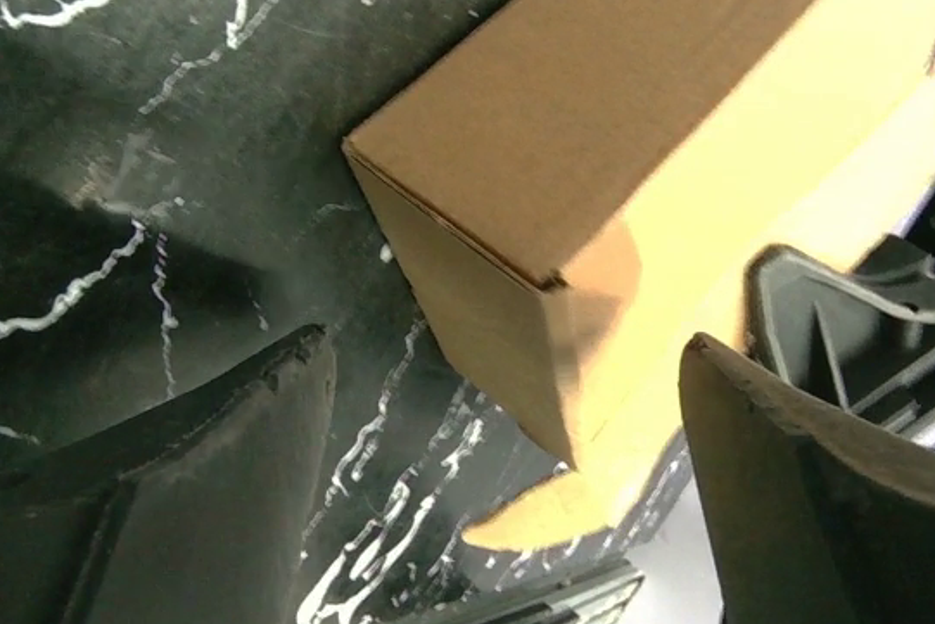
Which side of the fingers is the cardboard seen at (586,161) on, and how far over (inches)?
right: 0.6 inches
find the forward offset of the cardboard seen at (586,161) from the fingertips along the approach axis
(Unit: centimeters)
1.6 centimeters
